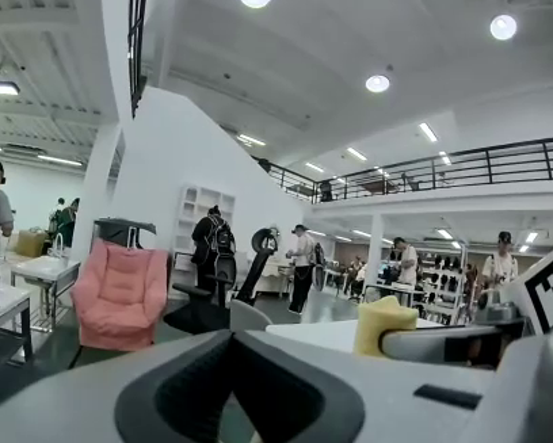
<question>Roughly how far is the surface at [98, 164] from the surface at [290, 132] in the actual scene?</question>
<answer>7587 mm</answer>
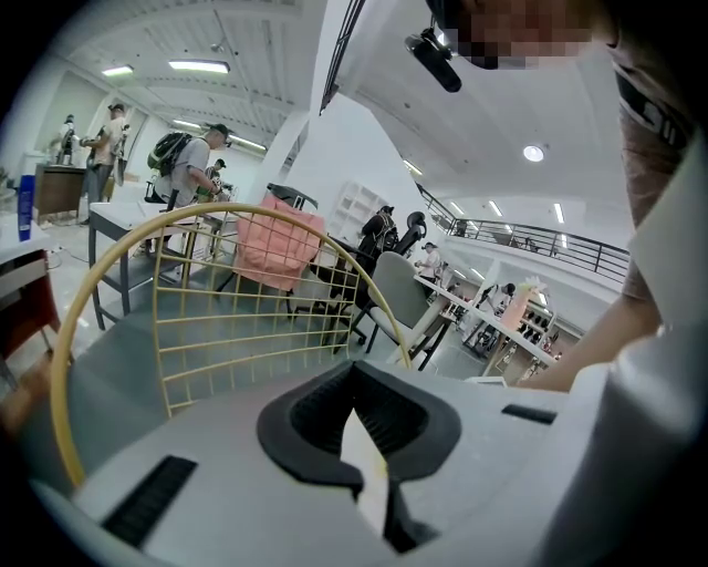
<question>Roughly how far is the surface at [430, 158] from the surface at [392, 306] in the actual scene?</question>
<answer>8349 mm</answer>
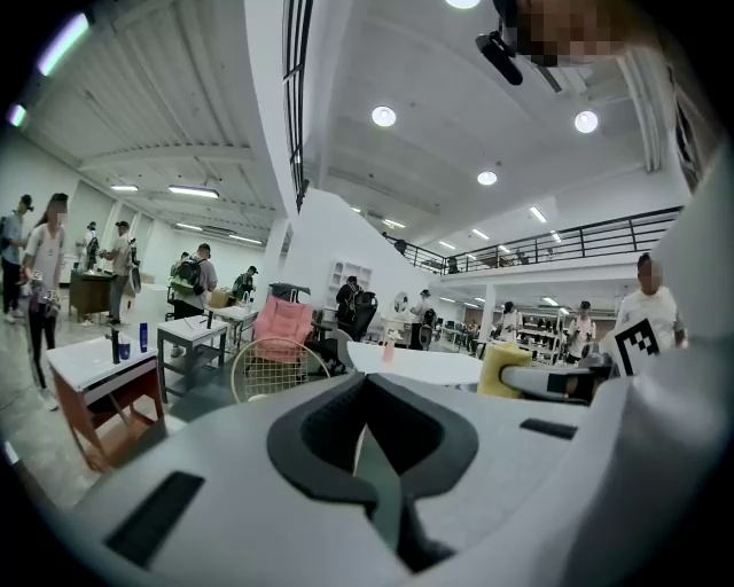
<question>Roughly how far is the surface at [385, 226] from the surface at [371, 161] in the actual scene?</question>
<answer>3894 mm</answer>
